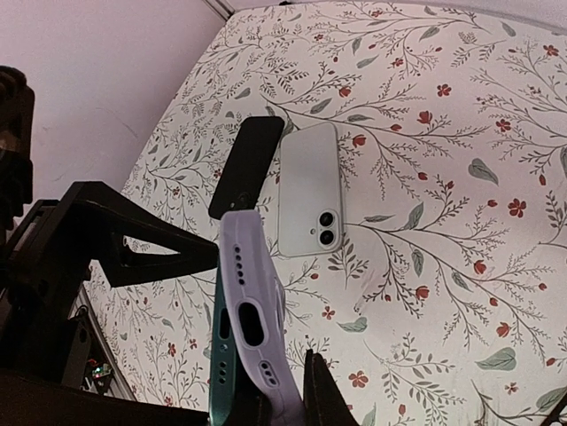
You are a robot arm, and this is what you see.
The point at 277,355 and the point at 234,283: distance, in inches? A rough figure will do.
1in
Is the lavender case at pixel 252,303 at less than 7in from the camera? Return a boolean.
true
depth of the point at 234,283
Answer in inches. A rough figure will do.
3in
distance from camera to the point at 506,201, in inches? A rough figure will do.
8in
